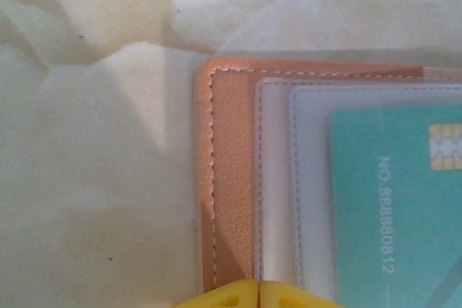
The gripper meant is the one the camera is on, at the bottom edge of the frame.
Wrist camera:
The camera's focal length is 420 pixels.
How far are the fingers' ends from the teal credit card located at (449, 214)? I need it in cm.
approx. 4.7 centimetres

